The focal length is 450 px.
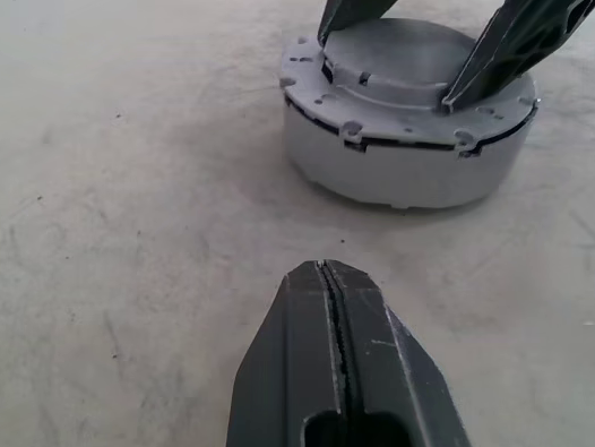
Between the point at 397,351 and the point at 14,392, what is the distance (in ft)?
0.28

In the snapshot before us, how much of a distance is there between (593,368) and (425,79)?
8.9 cm

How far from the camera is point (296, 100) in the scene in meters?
0.14

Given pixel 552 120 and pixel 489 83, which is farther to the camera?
pixel 552 120

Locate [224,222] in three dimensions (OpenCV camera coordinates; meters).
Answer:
(-0.023, 0.000, 0.137)

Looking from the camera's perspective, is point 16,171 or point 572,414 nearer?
point 572,414

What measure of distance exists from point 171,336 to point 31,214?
7.0 cm

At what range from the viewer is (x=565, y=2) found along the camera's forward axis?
12.5cm

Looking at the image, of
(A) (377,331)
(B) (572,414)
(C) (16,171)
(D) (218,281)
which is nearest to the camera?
(A) (377,331)

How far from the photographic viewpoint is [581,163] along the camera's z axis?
0.16 m

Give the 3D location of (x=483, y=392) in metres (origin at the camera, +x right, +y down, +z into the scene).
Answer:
(0.041, 0.038, 0.098)

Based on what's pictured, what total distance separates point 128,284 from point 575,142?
167 mm

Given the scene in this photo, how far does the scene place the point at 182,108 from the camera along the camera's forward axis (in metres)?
0.19

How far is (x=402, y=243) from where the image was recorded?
13.1cm

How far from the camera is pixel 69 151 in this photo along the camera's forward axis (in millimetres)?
163

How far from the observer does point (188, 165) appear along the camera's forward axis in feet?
0.52

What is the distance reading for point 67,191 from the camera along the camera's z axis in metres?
0.15

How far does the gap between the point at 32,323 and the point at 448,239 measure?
116 mm

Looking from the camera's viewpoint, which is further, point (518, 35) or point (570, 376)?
point (518, 35)

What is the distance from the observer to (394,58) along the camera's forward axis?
0.482ft

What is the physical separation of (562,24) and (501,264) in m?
0.07

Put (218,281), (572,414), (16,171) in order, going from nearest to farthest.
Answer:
(572,414) < (218,281) < (16,171)

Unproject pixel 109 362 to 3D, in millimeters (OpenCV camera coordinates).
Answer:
(-44, 33, 102)
